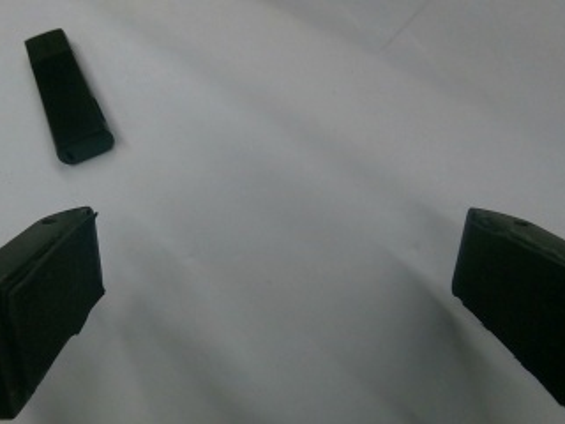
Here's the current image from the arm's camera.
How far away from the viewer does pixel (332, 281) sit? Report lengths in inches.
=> I'd say 4.3in.
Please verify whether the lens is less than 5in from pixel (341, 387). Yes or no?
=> yes
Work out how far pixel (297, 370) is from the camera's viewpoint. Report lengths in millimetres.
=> 97mm.
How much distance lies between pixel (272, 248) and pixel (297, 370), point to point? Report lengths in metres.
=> Just about 0.033m.
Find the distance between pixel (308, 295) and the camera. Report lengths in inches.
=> Looks like 4.2in.
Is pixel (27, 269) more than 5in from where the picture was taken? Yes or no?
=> no
